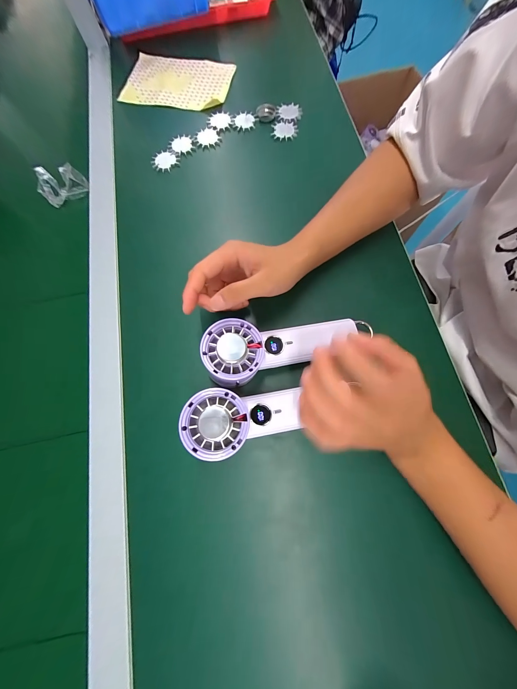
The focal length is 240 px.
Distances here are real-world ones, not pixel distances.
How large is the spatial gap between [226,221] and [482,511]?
0.550 m

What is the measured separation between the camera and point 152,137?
425 mm

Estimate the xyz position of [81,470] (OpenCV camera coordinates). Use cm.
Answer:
(-32.7, 23.3, 45.0)

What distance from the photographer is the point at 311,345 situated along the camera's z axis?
10.66 inches

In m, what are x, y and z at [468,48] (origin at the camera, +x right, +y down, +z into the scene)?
(0.180, -0.253, 0.208)

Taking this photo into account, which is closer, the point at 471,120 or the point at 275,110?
the point at 471,120

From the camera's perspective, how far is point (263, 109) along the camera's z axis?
0.410 metres

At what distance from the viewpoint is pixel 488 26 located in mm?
198

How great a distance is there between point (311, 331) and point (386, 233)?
18.4 cm

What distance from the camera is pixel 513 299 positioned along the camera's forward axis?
23.5cm

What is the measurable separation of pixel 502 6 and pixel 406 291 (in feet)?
0.784

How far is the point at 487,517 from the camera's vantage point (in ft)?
0.656

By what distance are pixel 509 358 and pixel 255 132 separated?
0.479 m

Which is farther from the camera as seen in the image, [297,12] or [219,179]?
[297,12]

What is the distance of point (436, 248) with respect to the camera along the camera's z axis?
42.3 cm

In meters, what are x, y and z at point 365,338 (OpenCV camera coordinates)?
(0.094, -0.005, 0.214)

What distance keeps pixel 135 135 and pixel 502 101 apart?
0.495 metres

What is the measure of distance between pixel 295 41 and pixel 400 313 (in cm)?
68.2

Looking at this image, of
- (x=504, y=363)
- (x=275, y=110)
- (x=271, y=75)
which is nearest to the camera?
(x=504, y=363)

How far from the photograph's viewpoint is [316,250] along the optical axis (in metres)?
0.283

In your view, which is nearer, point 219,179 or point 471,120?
point 471,120

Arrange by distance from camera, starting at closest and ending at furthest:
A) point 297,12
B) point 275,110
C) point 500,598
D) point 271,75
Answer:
1. point 500,598
2. point 275,110
3. point 297,12
4. point 271,75

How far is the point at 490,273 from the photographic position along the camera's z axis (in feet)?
0.842
